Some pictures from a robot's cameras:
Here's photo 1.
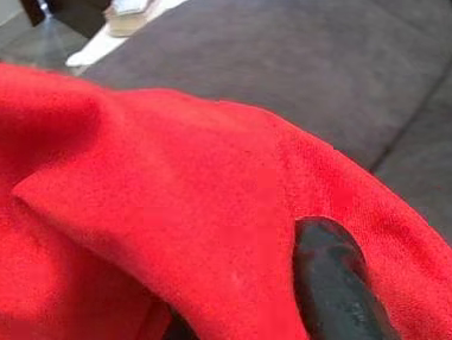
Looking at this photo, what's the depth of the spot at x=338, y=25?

466 millimetres

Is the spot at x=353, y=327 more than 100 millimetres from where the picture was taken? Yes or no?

no

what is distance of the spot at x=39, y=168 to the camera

78 millimetres

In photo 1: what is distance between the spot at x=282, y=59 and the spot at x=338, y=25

83 millimetres

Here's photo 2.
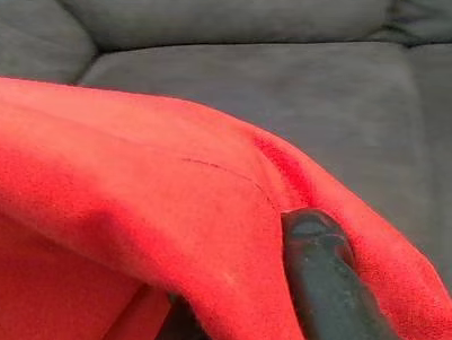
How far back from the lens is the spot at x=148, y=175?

64 millimetres

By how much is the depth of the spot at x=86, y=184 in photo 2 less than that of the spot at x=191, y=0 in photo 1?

446 millimetres

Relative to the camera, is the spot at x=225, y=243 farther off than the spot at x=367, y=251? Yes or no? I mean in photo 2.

no

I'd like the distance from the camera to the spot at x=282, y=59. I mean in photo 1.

420 millimetres

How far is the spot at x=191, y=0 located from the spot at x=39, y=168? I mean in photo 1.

461 millimetres

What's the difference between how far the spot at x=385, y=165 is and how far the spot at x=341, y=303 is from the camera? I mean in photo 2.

411 millimetres

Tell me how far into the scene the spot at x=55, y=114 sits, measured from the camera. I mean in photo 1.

74 millimetres

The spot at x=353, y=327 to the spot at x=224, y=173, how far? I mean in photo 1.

27 millimetres

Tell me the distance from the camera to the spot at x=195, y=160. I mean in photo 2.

72 millimetres

